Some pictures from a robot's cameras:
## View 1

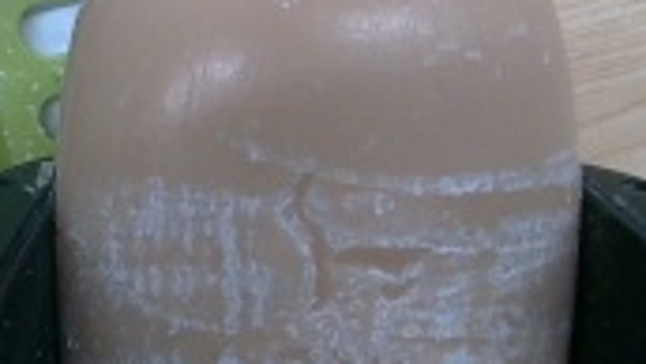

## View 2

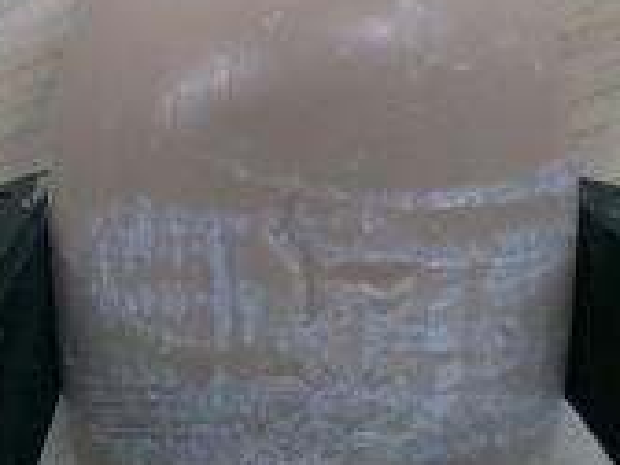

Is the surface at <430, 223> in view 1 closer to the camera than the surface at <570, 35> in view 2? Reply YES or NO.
YES.
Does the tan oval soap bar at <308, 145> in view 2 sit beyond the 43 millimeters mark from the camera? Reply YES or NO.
YES.
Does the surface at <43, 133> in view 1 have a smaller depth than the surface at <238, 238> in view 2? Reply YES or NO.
NO.
